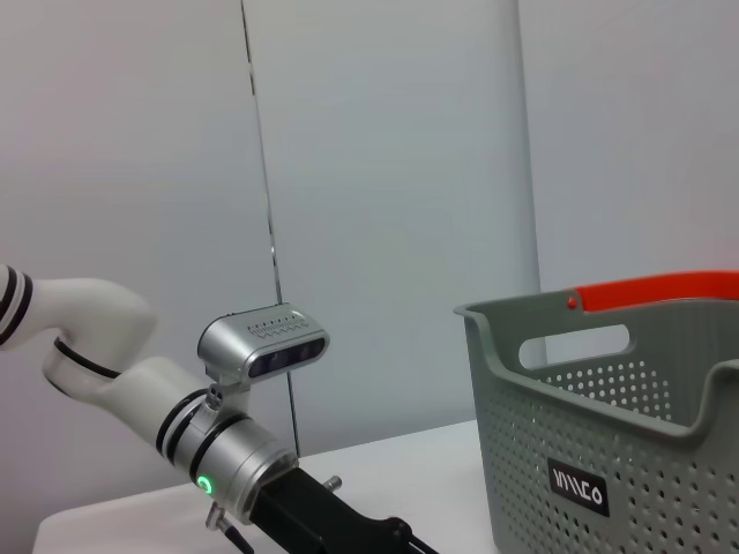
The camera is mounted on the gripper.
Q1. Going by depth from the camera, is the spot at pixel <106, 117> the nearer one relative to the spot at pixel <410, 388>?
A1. yep

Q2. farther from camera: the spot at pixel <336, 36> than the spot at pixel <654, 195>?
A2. yep

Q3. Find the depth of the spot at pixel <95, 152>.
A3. 806 millimeters

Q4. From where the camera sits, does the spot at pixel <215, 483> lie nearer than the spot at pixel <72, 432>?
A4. yep

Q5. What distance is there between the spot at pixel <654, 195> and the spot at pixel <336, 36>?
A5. 419 millimeters

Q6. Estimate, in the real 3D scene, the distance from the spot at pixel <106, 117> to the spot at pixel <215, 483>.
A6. 487 millimeters

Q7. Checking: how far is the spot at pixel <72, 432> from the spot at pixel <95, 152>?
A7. 325 millimeters

